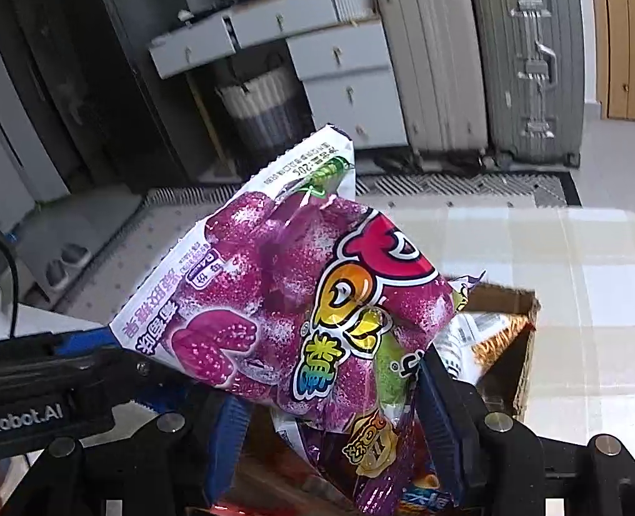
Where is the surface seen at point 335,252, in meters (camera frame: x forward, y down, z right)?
(0.102, -0.001, 0.005)

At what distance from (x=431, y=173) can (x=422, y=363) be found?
1.471 metres

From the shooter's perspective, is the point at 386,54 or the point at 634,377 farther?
the point at 386,54

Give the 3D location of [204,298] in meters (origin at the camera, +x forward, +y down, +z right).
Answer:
(0.092, 0.010, -0.028)

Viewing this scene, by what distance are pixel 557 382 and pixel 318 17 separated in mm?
1376

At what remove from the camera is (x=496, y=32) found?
104.0 cm

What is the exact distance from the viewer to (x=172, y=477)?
65 millimetres

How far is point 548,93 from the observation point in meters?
1.103

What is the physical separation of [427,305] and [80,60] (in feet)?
6.913

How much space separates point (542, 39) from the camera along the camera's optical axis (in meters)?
0.975

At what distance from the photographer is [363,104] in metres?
1.403

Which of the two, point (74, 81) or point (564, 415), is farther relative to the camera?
point (74, 81)

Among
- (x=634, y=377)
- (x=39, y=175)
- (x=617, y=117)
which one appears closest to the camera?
(x=634, y=377)

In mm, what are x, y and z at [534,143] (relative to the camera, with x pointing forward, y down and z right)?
(1269, -445, 832)

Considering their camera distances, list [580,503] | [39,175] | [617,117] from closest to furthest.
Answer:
[580,503], [617,117], [39,175]

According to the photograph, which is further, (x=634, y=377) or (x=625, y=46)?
(x=625, y=46)

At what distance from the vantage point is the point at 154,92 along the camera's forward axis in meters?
1.526

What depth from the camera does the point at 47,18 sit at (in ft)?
4.383

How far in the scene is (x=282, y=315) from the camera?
0.322 feet

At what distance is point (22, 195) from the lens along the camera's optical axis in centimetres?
251.9

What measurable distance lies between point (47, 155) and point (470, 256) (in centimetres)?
290.0

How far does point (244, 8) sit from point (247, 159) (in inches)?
28.72

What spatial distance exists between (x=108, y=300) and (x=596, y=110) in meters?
2.398
